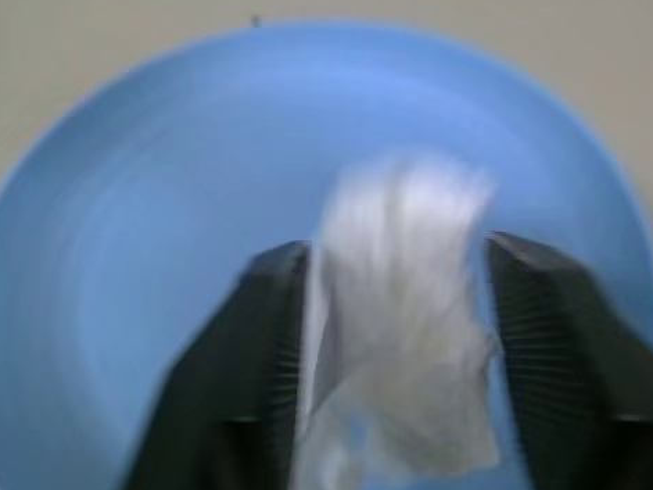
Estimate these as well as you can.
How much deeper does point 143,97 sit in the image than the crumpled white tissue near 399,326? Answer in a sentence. The depth offset of point 143,97 relative to the crumpled white tissue near 399,326 is 94 mm.
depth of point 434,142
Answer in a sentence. Looking through the camera, point 434,142 is about 196 mm away.
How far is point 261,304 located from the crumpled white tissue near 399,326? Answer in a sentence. The straight-line distance between point 261,304 and the crumpled white tissue near 399,326 is 35 mm.
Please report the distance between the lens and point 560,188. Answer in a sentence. In camera coordinates, point 560,188 has a depth of 171 mm.
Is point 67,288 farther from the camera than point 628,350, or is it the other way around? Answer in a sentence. In this photo, of point 67,288 and point 628,350, the more distant one is point 67,288.
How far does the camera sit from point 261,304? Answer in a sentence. Measured from the camera, point 261,304 is 77 mm away.
